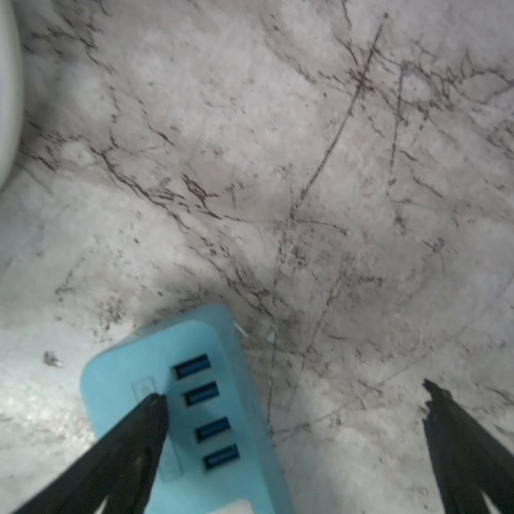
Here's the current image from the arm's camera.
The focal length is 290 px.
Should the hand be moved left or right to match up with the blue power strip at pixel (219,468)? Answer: Left.
